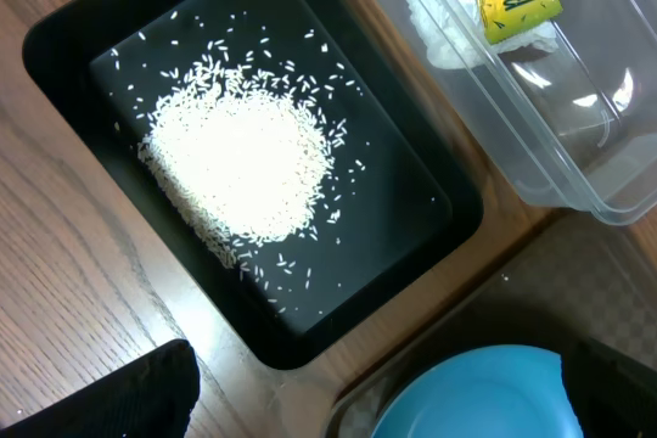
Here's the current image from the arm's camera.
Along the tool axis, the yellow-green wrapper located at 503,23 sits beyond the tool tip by 23.7 cm.
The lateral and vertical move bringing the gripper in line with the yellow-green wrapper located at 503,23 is 8.7 cm right and 7.4 cm up.
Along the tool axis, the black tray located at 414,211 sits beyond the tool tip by 21.0 cm.
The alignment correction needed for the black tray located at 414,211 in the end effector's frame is 2.8 cm right and 5.8 cm down.
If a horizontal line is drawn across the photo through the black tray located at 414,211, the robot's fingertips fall below it.
